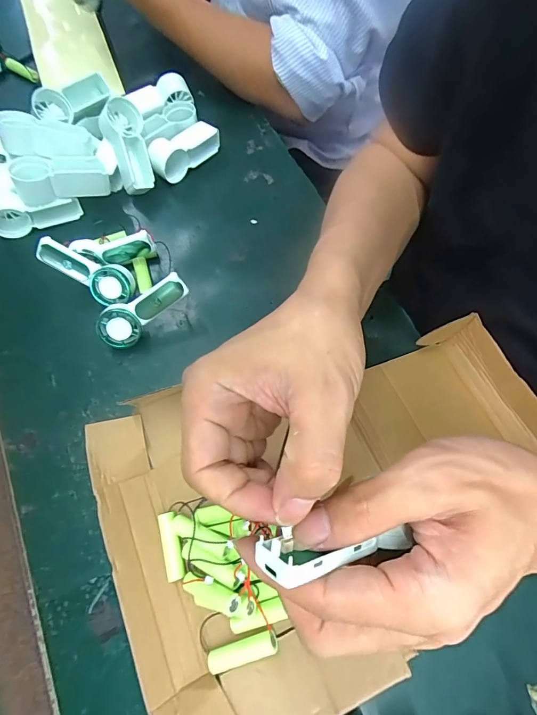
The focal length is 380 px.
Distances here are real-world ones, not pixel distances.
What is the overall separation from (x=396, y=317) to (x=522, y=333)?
0.364 ft

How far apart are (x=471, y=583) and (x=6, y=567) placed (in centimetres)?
33.9

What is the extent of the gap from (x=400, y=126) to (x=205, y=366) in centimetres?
25.2

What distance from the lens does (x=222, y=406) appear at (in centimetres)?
17.5

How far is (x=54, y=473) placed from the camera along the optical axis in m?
0.334

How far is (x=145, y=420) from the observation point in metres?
0.330

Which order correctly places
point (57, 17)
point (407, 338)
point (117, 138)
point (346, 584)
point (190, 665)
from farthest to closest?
point (57, 17) → point (117, 138) → point (407, 338) → point (190, 665) → point (346, 584)

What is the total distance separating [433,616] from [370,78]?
625 mm

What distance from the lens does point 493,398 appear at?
1.131 ft

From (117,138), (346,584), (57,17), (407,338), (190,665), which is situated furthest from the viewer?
(57,17)

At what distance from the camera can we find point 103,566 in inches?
12.05

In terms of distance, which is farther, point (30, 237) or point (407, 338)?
point (30, 237)

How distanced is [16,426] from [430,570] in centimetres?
35.6

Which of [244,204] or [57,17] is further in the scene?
[57,17]

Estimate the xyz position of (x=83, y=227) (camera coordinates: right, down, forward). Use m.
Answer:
(-0.218, -0.153, 0.454)

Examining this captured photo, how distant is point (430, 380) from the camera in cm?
34.4

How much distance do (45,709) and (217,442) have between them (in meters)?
0.265

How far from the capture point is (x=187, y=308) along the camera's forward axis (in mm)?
400

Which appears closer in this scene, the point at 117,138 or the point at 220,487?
the point at 220,487

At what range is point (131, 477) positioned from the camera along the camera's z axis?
1.060 ft

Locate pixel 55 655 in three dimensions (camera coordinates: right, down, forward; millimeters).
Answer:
(-157, 220, 283)

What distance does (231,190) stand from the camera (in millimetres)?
460

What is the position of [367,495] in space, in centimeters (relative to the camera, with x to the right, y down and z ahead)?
(4.2, 5.8, 16.2)
